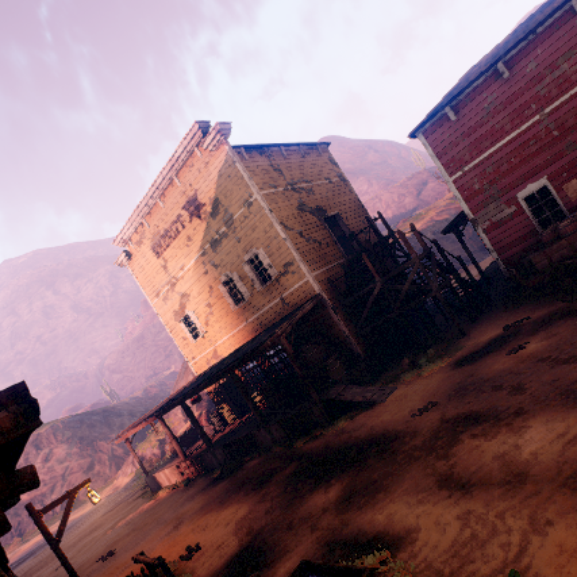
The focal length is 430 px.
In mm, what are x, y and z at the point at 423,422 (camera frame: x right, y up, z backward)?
(3216, -3219, -10079)

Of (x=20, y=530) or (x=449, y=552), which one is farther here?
(x=20, y=530)

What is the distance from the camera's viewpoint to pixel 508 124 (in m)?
14.7

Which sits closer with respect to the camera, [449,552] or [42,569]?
[449,552]

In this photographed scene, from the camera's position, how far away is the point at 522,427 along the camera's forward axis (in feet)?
23.9

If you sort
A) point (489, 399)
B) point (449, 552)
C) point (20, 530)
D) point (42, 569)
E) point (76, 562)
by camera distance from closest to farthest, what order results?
1. point (449, 552)
2. point (489, 399)
3. point (76, 562)
4. point (42, 569)
5. point (20, 530)

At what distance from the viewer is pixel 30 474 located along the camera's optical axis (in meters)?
2.60

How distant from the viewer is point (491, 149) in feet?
49.7

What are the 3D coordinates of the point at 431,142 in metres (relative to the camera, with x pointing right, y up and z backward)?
(5.01, 5.00, -16.12)

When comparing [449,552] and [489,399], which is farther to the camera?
[489,399]

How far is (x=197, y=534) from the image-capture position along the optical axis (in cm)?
1162

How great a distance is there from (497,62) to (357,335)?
33.2 feet

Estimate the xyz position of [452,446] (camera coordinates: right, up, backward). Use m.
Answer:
(3.13, -3.05, -8.06)

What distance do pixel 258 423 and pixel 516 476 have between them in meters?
12.7

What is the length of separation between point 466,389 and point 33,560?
29.0m

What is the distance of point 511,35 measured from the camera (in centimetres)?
1536

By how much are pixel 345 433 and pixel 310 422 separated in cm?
223

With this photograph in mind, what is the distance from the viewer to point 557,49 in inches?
539

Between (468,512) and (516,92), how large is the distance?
13294mm

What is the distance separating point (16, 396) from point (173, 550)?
12637 millimetres

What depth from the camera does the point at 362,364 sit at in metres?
17.4

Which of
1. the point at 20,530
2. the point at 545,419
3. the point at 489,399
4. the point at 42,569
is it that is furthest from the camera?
the point at 20,530

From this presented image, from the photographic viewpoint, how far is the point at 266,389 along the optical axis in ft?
60.7
